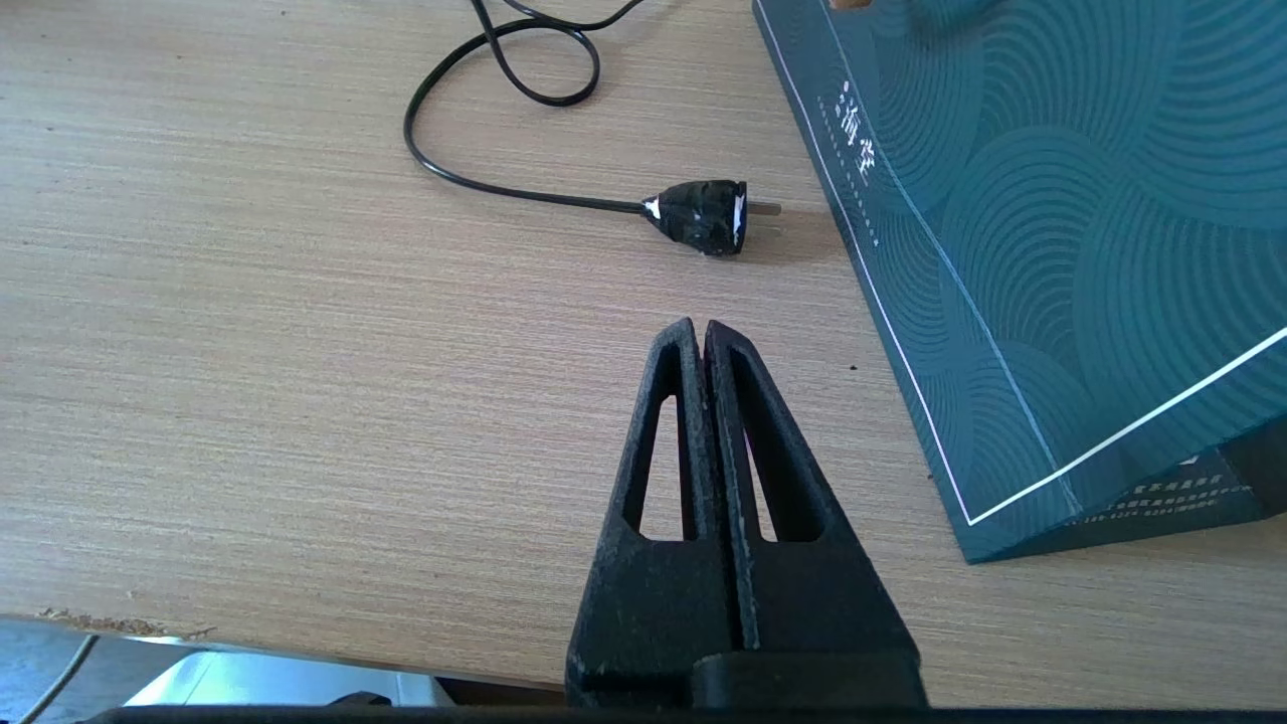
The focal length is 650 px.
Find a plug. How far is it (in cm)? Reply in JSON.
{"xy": [699, 209], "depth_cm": 25.8}
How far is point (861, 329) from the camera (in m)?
0.260
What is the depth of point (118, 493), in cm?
22.5
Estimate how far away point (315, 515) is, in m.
0.222
